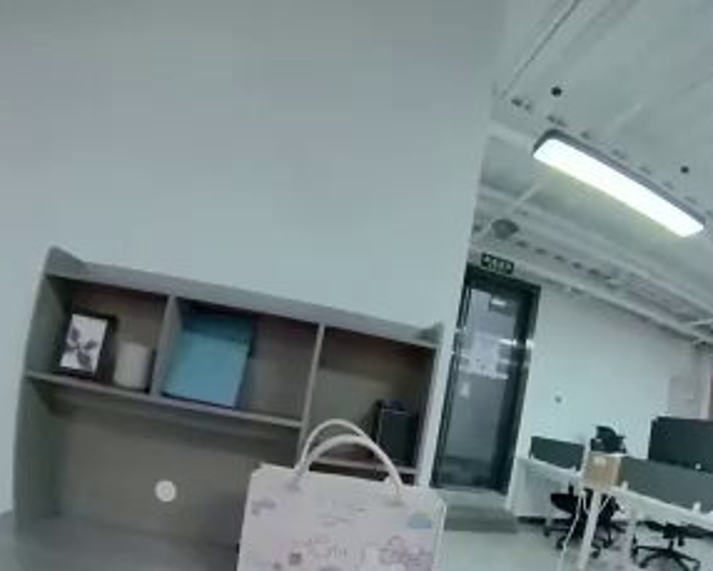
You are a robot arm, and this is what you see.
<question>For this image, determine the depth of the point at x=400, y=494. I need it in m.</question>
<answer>0.57</answer>
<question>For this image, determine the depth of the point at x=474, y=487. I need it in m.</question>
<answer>3.44</answer>
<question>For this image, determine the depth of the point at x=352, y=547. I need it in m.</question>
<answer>0.55</answer>
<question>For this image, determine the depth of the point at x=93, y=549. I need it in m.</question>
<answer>0.60</answer>
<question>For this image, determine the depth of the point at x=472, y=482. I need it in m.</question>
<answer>3.45</answer>
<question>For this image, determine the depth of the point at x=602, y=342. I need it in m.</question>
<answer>3.91</answer>
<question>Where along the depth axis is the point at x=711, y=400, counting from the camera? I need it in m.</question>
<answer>3.64</answer>
